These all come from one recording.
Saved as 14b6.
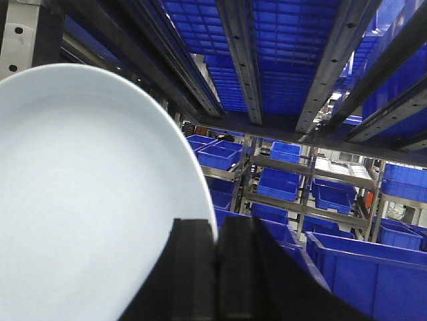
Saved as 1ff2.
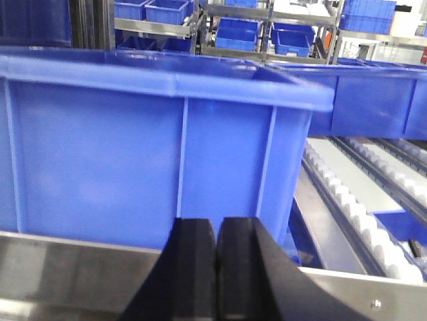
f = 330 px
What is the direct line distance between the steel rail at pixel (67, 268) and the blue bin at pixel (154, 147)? 5.2 in
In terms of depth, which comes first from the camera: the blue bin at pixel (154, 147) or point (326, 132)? The blue bin at pixel (154, 147)
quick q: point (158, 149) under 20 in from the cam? Yes
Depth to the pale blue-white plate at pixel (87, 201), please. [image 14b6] 6.6 in
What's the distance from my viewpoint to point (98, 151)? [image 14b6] 6.5 in
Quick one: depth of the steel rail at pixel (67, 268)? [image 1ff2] 11.6 in
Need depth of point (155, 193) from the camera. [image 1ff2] 11.2 in
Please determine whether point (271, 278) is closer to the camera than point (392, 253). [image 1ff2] Yes
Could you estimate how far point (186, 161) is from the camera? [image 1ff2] 10.8 in
